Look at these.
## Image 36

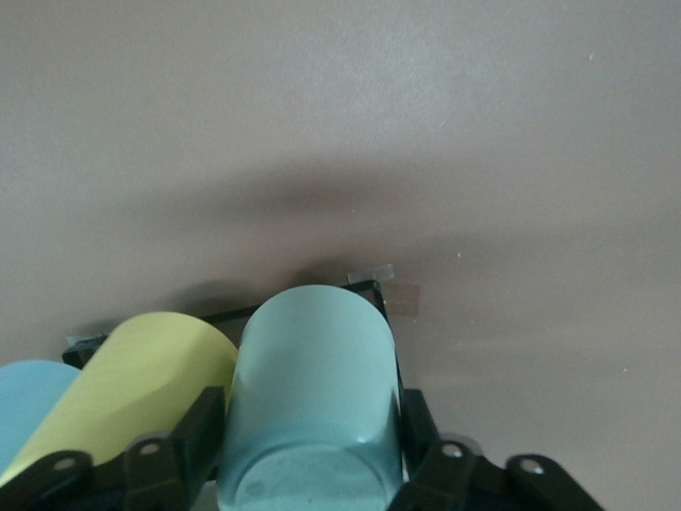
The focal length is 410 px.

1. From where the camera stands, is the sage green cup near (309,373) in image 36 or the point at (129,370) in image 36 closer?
Going with the sage green cup near (309,373) in image 36.
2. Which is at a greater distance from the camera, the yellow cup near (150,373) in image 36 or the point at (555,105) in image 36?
Looks like the point at (555,105) in image 36.
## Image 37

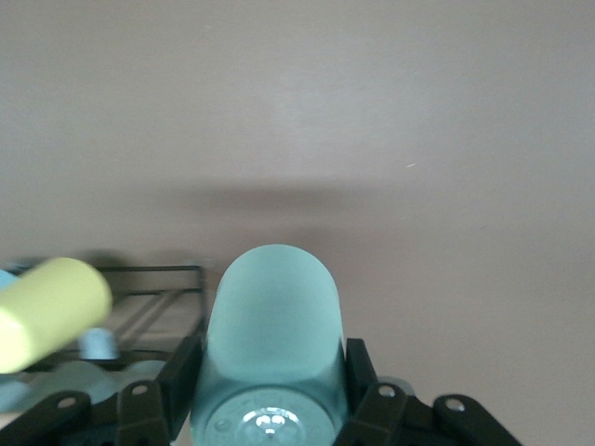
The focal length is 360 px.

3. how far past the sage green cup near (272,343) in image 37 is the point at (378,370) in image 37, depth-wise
The point at (378,370) in image 37 is 11.9 in farther back.
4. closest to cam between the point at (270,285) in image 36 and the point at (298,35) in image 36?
The point at (298,35) in image 36, I think.
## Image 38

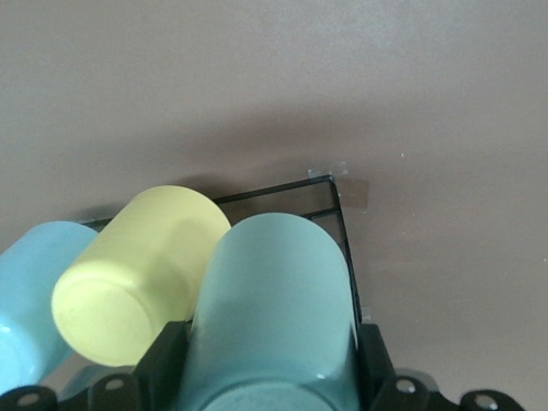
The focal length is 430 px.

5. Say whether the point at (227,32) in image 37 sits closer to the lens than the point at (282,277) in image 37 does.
no
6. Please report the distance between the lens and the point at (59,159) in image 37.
Estimated at 15.4 in.
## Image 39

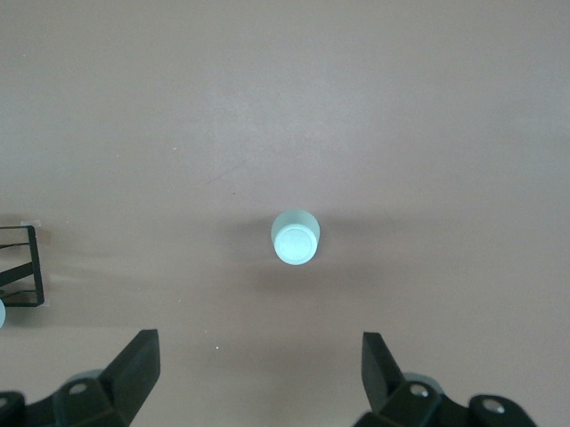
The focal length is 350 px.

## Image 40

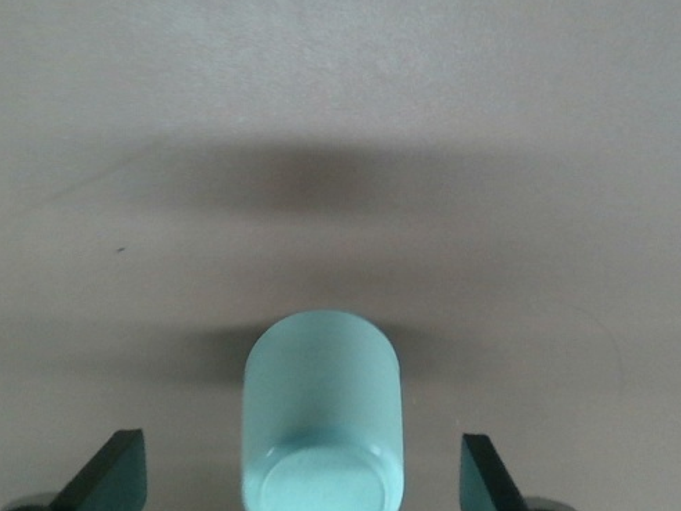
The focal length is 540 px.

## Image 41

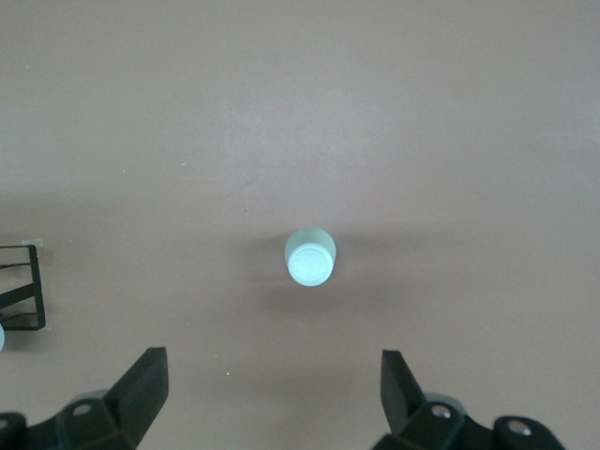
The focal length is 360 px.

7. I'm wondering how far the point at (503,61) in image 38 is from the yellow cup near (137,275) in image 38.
It comes to 11.1 in.
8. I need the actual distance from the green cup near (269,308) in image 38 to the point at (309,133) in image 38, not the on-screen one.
Around 7.8 in.
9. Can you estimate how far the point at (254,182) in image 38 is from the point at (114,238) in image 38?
About 5.5 in.
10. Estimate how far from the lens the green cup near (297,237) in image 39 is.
It's about 17.8 in away.
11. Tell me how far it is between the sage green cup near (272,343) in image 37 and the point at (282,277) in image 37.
About 1.8 in, straight-line.
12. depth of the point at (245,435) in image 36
Roughly 5.0 in.
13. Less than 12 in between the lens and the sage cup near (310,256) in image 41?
no
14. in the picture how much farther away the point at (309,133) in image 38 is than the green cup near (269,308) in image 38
by 6.8 in
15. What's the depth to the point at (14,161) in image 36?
The camera is 10.1 in from the point at (14,161) in image 36.
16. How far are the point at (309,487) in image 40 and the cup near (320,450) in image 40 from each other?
My estimate is 0.6 in.
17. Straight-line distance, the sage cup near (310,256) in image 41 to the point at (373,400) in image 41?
That's roughly 11.2 in.
